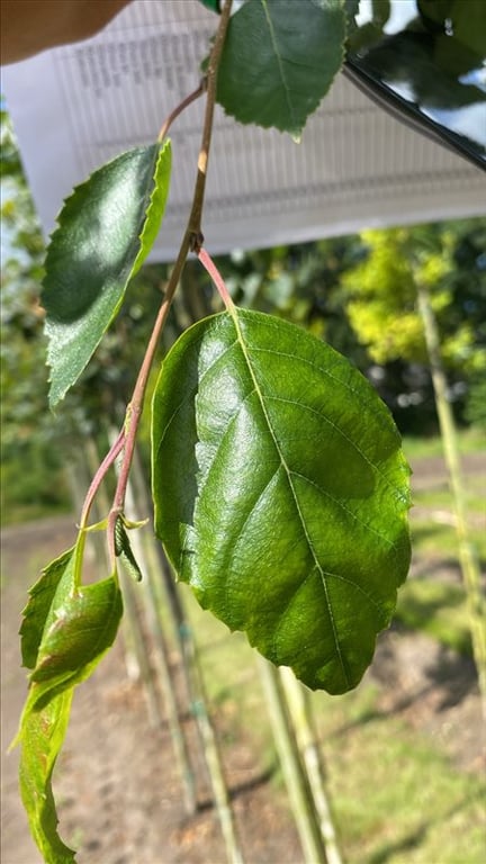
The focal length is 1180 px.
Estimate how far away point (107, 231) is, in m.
0.25
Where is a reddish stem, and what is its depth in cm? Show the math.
Position in the image: (101, 476)
Opposite edges: (80, 528), (123, 429)
Span in pixels = √((123 − 80)² + (528 − 429)²) = 108 px
Physical span ≈ 1.9 cm
Depth = focal length × physical span ÷ span in pixels = 1180 × 1.9 ÷ 108 = 20.8 cm
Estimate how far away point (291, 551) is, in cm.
20.2
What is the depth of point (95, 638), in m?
0.20
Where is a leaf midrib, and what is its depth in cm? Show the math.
Position in the image: (295, 494)
Opposite edges: (234, 308), (349, 686)
Span in pixels = √((349 − 234)² + (686 − 308)²) = 395 px
Physical span ≈ 7.3 cm
Depth = focal length × physical span ÷ span in pixels = 1180 × 7.3 ÷ 395 = 21.8 cm
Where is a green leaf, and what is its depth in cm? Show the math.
Position in the image: (280, 493)
Opposite edges: (223, 314), (348, 689)
Span in pixels = √((348 − 223)² + (689 − 314)²) = 395 px
Physical span ≈ 6.9 cm
Depth = focal length × physical span ÷ span in pixels = 1180 × 6.9 ÷ 395 = 20.6 cm
